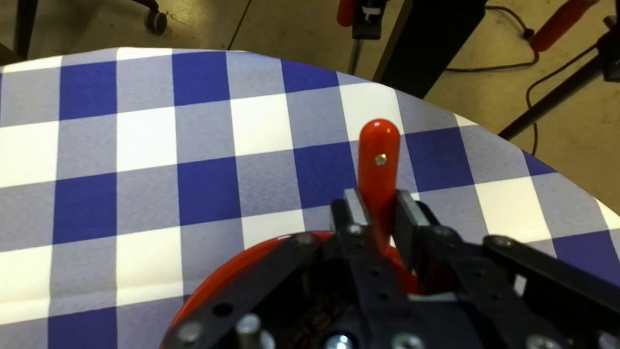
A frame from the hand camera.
Prompt: The spoon seen at [379, 160] is how far from the camera? [inches]
Response: Close to 6.0 inches.

Prompt: How far from the camera would you say the point at [345, 210] is? [inches]
Response: 6.1 inches from the camera.

Prompt: How much distance lies between the spoon seen at [379, 160] and the point at [59, 185], point to point? [inches]
Response: Somewhere around 8.6 inches.

Prompt: The point at [421, 60] is how far from the camera? [inches]
Response: It's about 20.7 inches away.

Prompt: Estimate how far from the lens the point at [59, 185] is. [inches]
Response: About 9.5 inches.

Prompt: Tell me how far into the scene the point at [399, 106] sits, measured from the camera. [inches]
Response: The depth is 10.4 inches.

Prompt: What distance is the point at [483, 134] from the camera at? [inches]
Response: 10.2 inches from the camera.

